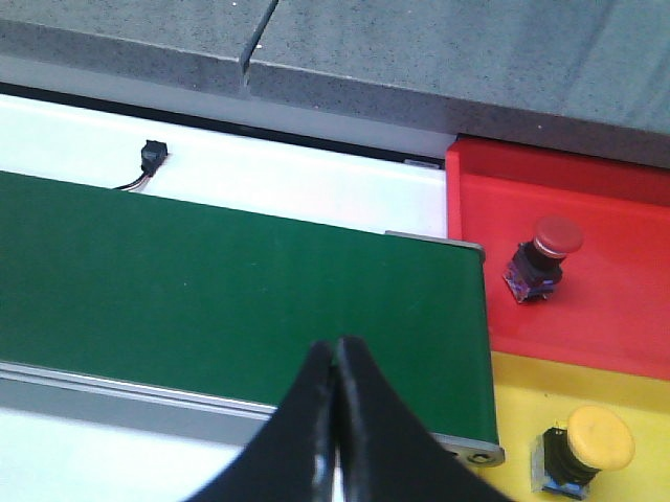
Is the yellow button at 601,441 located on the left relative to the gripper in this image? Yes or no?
No
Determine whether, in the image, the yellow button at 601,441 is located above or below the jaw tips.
Below
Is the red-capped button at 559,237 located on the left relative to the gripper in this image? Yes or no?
No
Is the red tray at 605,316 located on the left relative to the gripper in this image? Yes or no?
No
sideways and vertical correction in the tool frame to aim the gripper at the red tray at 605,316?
22.9 cm to the right; 14.2 cm down
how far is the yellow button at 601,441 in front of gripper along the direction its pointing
Approx. 13.1 cm
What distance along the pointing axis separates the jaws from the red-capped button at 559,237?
Approx. 26.4 cm
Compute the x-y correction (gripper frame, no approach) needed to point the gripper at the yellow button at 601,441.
14.9 cm to the right; 13.7 cm down
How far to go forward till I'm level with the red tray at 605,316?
Approx. 28.3 cm
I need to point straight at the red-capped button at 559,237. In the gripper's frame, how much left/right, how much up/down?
17.0 cm to the right; 6.4 cm down
